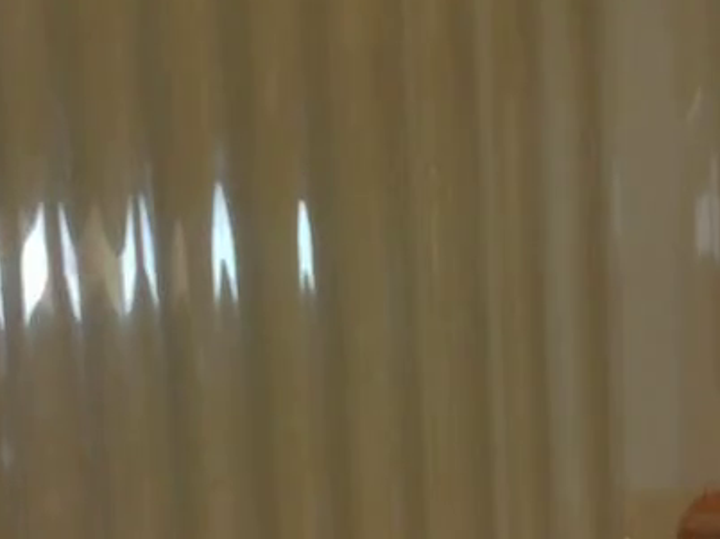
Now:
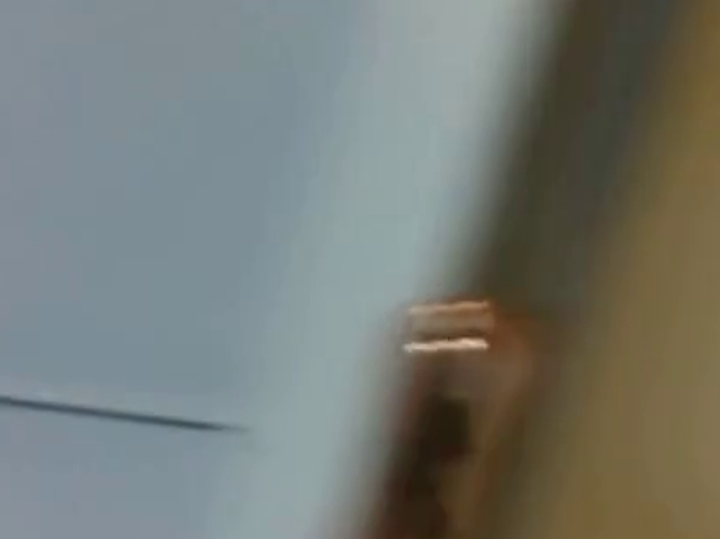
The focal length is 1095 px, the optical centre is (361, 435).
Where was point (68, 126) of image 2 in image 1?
out of view
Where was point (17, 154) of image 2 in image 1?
out of view
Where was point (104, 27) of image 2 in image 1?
out of view
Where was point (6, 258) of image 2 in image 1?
out of view
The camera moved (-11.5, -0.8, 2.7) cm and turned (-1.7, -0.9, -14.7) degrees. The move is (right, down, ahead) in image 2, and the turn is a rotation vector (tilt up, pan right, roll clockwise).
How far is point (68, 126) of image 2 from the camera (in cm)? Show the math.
Same point in image 1: out of view, so can't triangulate
Depth by eye ≈ 39.4 cm
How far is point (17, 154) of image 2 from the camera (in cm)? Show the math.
Same point in image 1: out of view, so can't triangulate
Depth by eye ≈ 38.6 cm
